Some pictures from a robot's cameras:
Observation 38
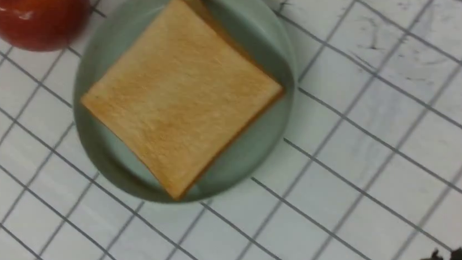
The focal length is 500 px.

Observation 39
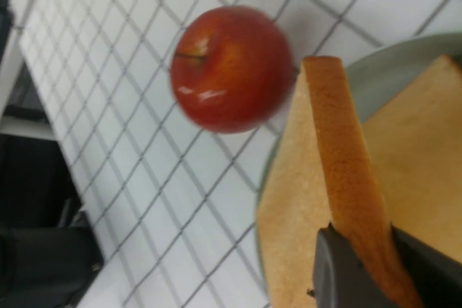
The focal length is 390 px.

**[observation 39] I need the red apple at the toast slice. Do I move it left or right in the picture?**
right

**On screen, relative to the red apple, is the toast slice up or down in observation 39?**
down

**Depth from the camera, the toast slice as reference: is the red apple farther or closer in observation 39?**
farther

